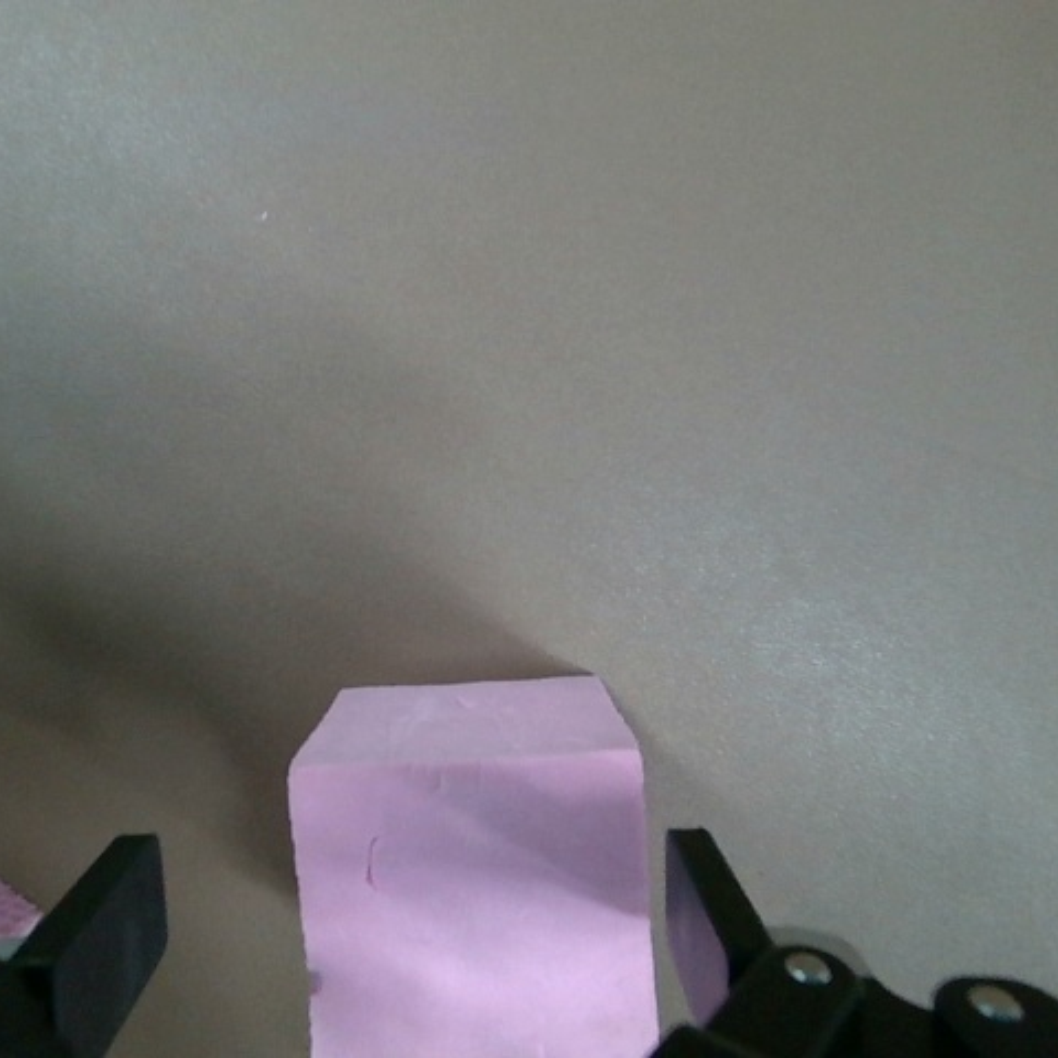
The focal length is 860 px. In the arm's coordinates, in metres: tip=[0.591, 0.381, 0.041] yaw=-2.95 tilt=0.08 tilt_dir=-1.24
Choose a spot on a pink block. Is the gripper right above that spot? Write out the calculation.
Pink block: at (470, 816)
Spot straight below the gripper: (416, 842)
Gap right in the image ~ 0.010 m
Gap up in the image ~ 0.010 m
Image right, in the arm's axes = (cos(yaw), sin(yaw)) = (cos(-2.95), sin(-2.95)) = (-0.982, -0.190)
Image up, in the arm's axes = (-sin(yaw), cos(yaw)) = (0.190, -0.982)
Move = gap right * image right + gap up * image up = 0.010 * (-0.982, -0.190) + 0.010 * (0.190, -0.982) = (-0.008, -0.012) m
New position = tip + move = (0.591, 0.381) + (-0.008, -0.012) = (0.583, 0.369) m
Distance to move = sqrt((-0.008)**2 + (-0.012)**2) = 0.014 m
Lined up (within 0.02 m)? 0.014 < 0.02, so yes
